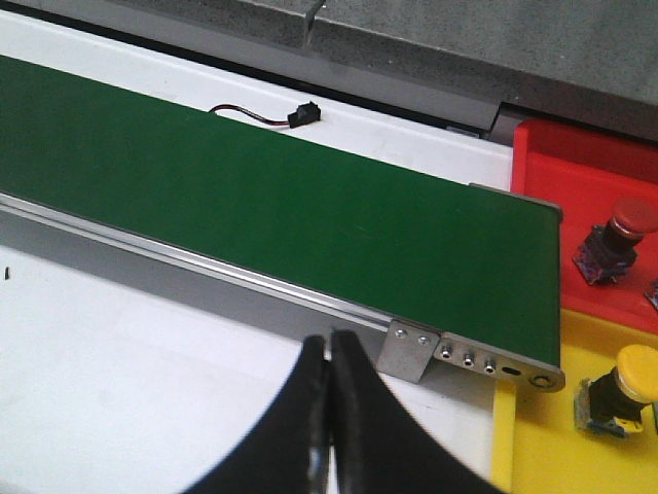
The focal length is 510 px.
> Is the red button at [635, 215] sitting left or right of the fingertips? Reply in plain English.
Relative to the end effector, the red button at [635, 215] falls on the right.
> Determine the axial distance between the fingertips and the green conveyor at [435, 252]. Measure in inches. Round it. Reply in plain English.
Counting only the direction the gripper points, the green conveyor at [435, 252] is ahead of the jaw tips by 10 in.
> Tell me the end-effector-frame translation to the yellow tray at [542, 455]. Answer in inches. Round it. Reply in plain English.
The hand-frame displacement from the fingertips to the yellow tray at [542, 455] is 6 in to the right, 8 in down and 7 in forward.
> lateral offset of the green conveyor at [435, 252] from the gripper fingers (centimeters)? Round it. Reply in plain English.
The side-to-side move that centers the gripper on the green conveyor at [435, 252] is 8 cm to the right.
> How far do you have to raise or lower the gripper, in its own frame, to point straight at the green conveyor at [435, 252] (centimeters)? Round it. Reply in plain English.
The TCP, moving up or down in the tool frame to center on the green conveyor at [435, 252], needs to go 7 cm down.
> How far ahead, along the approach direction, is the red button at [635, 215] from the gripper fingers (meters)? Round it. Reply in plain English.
The gripper's remaining advance to be level with the red button at [635, 215] is 0.29 m.
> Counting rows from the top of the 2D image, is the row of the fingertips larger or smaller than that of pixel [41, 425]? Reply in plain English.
The row number is smaller for the fingertips.
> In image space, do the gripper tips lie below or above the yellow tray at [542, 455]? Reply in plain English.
The gripper tips appear above the yellow tray at [542, 455] in the image.
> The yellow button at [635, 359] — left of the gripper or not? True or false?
False
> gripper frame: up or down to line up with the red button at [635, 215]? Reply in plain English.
In the gripper's own frame, the vertical direction toward the red button at [635, 215] is down.
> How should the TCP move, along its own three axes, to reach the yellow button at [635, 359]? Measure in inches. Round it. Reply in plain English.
Using the gripper's own axes, the move from the fingertips to the yellow button at [635, 359] is 8 in to the right, 5 in down and 7 in forward.
